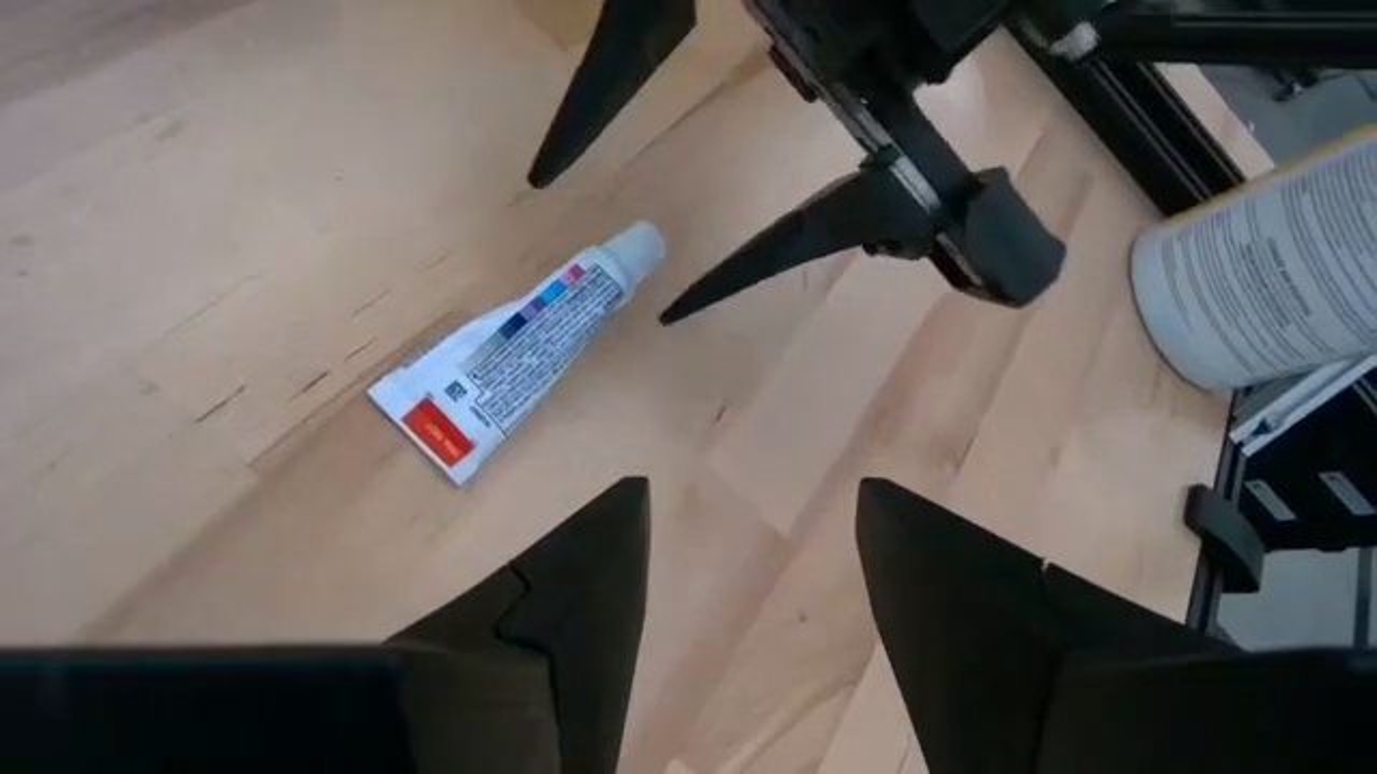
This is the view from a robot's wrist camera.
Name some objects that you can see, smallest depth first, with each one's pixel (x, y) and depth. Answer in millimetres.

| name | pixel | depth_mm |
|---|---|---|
| white toothpaste tube | [461, 398] | 202 |
| white cylindrical container | [1274, 276] | 338 |

